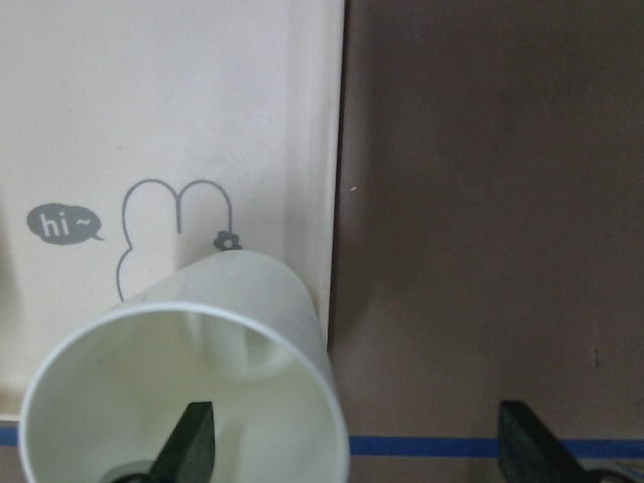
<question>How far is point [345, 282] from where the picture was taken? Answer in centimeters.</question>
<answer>19 centimeters from the camera.</answer>
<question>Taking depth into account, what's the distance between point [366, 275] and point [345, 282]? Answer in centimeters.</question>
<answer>It comes to 1 centimeter.</answer>
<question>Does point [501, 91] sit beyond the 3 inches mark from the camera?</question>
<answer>Yes</answer>
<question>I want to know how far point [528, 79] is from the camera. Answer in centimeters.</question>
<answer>Somewhere near 17 centimeters.</answer>
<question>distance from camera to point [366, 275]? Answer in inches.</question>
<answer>Its depth is about 7 inches.</answer>
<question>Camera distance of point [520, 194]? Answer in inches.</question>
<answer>7 inches or so.</answer>
